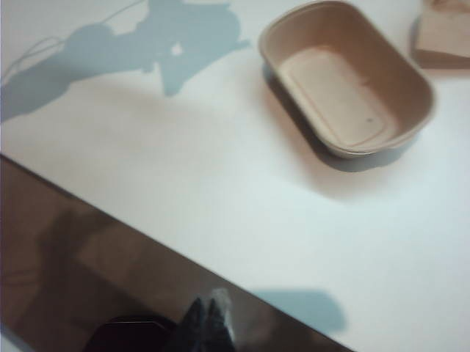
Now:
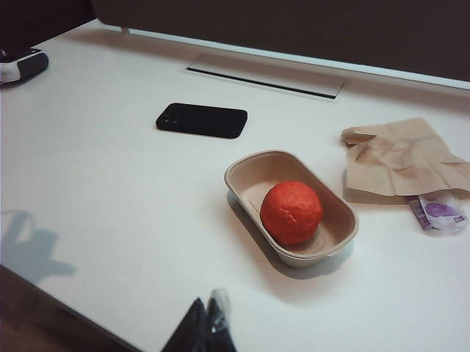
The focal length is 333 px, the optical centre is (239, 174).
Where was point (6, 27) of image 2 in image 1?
out of view
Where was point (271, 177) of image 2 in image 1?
[321, 40]
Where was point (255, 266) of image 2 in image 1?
[295, 157]
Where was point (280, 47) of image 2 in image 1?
out of view
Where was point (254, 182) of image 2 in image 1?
[297, 48]
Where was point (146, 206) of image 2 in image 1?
[166, 85]
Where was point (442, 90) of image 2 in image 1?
out of view
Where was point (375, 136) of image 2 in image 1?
out of view
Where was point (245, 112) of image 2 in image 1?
out of view
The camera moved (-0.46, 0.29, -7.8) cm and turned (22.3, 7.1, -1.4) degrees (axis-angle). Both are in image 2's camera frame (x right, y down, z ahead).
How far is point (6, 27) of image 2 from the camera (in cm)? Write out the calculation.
In image 1: out of view, so can't triangulate
Estimated depth ≈ 247.5 cm
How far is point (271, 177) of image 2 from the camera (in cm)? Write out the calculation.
In image 1: (321, 40)
Lens distortion: small
Without the rotation = (321, 40) rotated by (-22.3, -7.1, 1.4) degrees = (275, 179)
Parallax in x = 275 - 271 = 4 px, too small to triangulate
Estimated depth ≈ 50.0 cm
